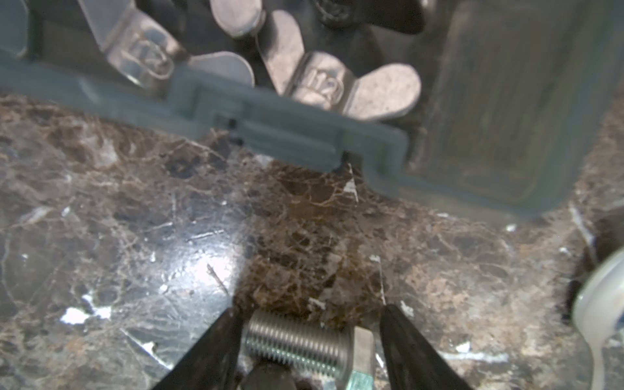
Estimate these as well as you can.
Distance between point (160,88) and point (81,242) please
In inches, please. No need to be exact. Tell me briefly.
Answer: The estimated distance from point (81,242) to point (160,88) is 3 in.
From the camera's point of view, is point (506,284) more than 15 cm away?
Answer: no
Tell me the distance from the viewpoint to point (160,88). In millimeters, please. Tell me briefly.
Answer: Seen from the camera, point (160,88) lies at a depth of 65 mm.
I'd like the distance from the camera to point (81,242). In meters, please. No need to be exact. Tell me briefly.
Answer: From where the picture was taken, point (81,242) is about 0.09 m away.
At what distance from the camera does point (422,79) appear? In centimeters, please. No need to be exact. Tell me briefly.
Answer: From the viewpoint of this photo, point (422,79) is 8 cm away.
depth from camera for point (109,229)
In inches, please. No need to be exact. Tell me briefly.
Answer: Point (109,229) has a depth from the camera of 4 in.
